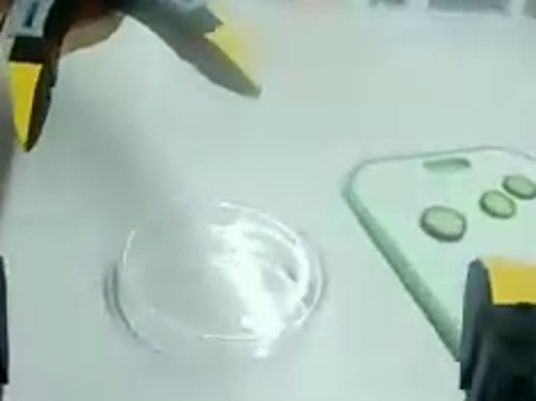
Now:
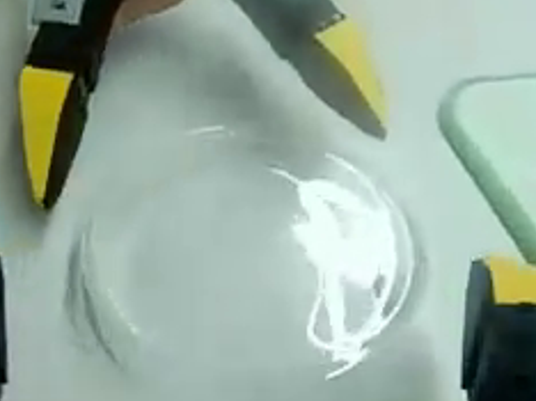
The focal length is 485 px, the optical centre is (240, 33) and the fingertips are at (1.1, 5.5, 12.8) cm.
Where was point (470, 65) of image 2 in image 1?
[372, 144]
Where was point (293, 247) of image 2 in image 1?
[223, 277]
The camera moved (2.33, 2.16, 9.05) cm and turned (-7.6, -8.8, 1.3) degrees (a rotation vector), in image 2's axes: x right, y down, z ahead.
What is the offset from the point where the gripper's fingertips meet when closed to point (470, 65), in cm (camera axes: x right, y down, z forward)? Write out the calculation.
In image 1: (372, 144)
Lens distortion: too large to triangulate
Estimated depth ≈ 28.0 cm
Right of the camera ≈ 14.4 cm
Down from the camera ≈ 2.0 cm
From the fingertips = (right, down, depth) − fingertips = (14.4, 2.0, 28.0) − (1.1, 5.5, 12.8) = (13.3, -3.5, 15.2) cm
Between the fingers? no
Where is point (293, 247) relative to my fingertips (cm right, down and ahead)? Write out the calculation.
In image 1: (223, 277)
Lens distortion: too large to triangulate
Estimated depth ≈ 15.2 cm
Right of the camera ≈ 1.8 cm
Down from the camera ≈ 7.2 cm
From the fingertips = (right, down, depth) − fingertips = (1.8, 7.2, 15.2) − (1.1, 5.5, 12.8) = (0.7, 1.7, 2.4) cm
Between the fingers? no
